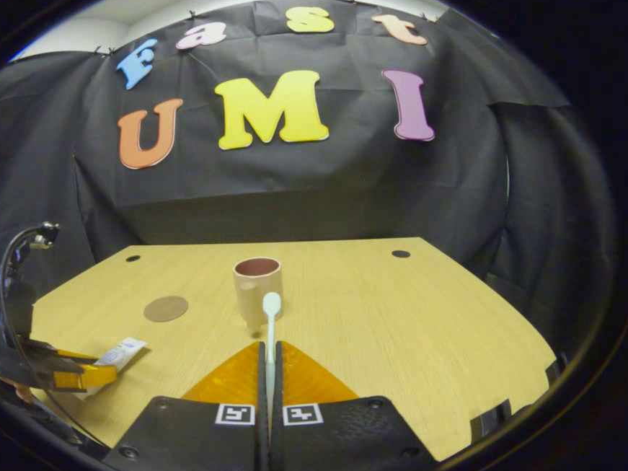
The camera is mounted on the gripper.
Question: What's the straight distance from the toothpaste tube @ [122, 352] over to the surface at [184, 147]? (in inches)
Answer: 28.4 in

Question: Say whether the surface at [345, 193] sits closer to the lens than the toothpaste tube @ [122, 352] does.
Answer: no

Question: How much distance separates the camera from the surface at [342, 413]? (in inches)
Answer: 2.4 in

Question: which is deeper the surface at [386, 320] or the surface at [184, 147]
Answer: the surface at [184, 147]

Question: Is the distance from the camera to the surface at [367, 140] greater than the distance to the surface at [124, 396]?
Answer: yes

